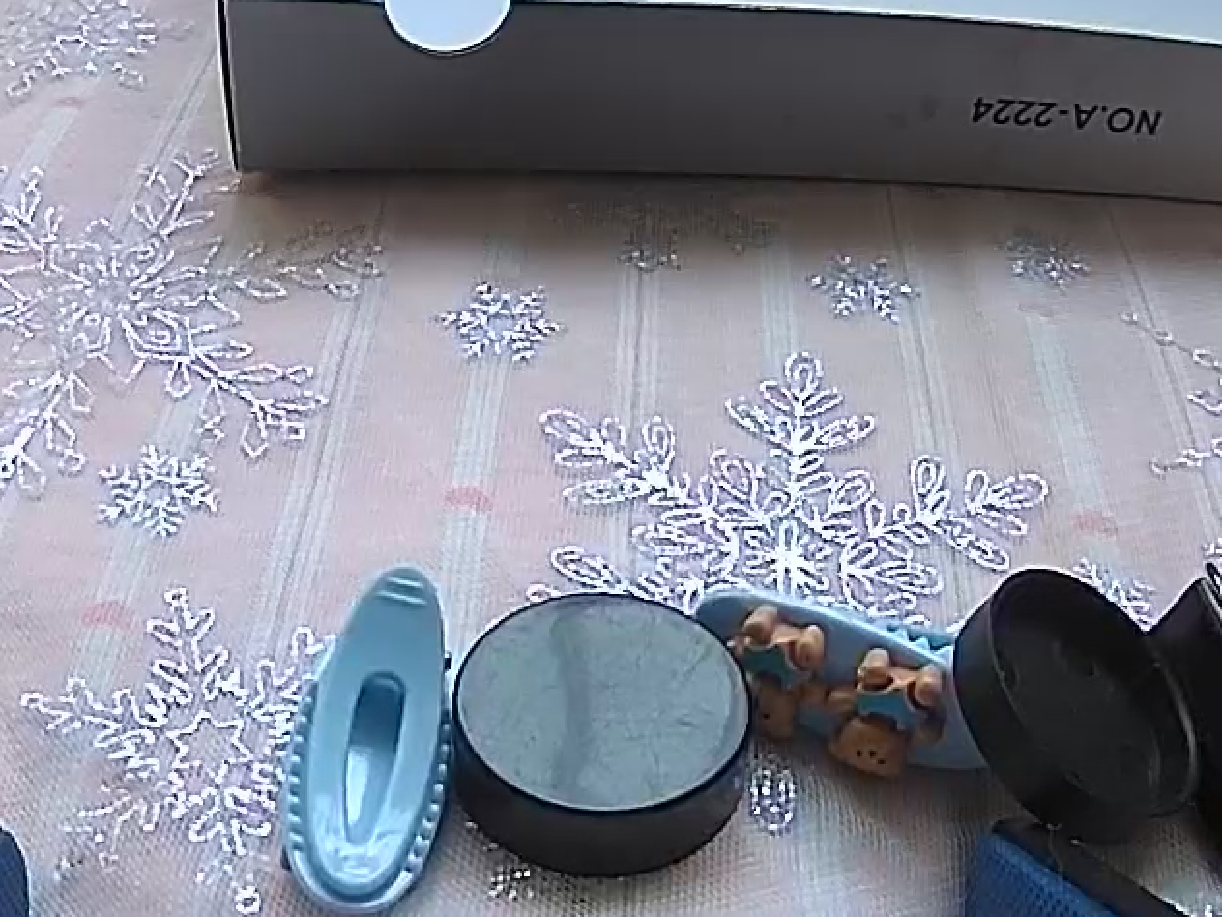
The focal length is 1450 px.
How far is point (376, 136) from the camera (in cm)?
24.3
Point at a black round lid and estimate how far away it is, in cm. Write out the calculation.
Location: (594, 710)
Edge pixels: (455, 735), (747, 735)
Apparent span = 747 - 455 = 292 px
Real span: about 3.2 cm
Distance from the camera = focal length * real span / apparent span = 1450 * 3.2 / 292 = 15.9 cm
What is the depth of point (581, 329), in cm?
22.1
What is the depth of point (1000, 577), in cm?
18.6
